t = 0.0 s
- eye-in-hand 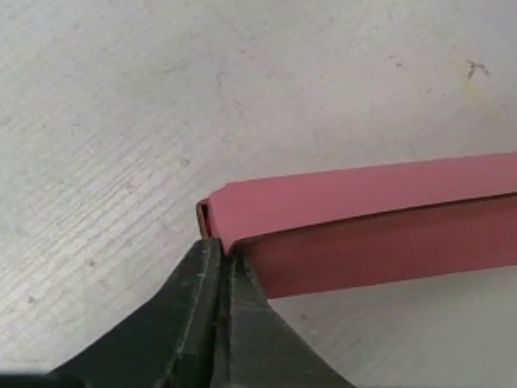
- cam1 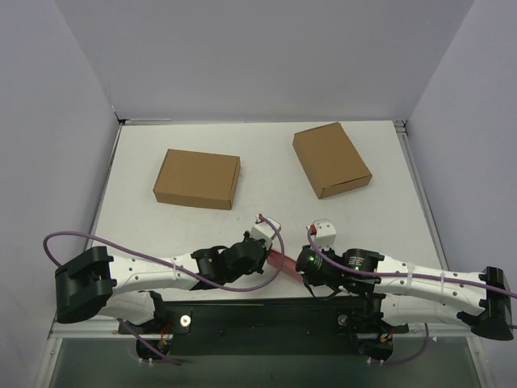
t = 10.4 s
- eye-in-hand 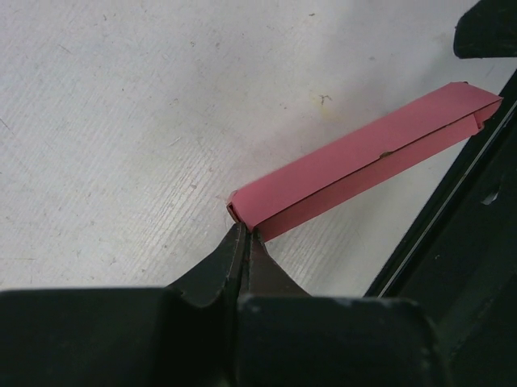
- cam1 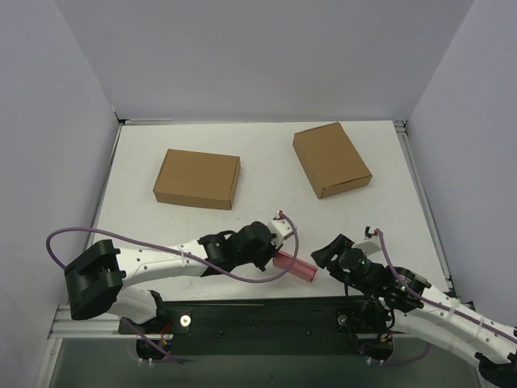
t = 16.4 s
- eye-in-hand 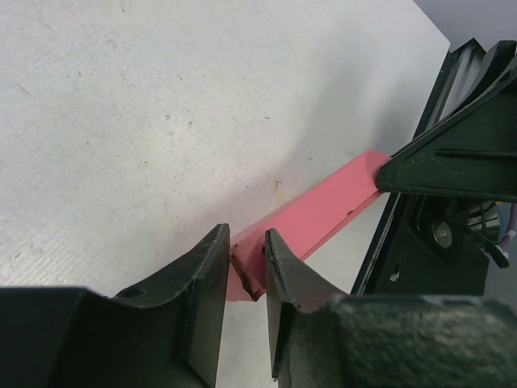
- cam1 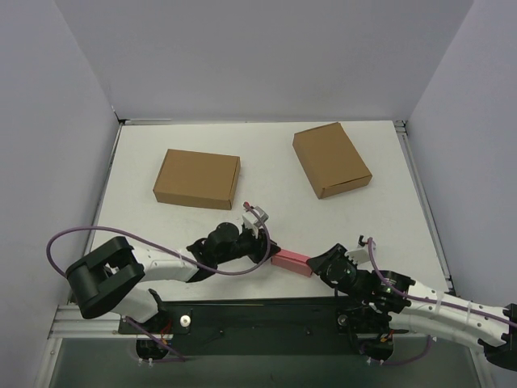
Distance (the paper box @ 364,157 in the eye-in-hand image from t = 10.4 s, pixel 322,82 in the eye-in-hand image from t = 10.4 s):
10.0 centimetres
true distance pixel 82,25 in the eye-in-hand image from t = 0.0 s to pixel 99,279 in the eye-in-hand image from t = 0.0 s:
9.0 centimetres
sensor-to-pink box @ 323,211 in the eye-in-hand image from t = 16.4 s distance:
17.1 centimetres
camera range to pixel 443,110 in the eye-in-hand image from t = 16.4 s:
42.3 centimetres
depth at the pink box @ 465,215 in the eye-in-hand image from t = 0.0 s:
15.3 centimetres
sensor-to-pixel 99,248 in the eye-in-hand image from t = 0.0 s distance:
22.6 centimetres
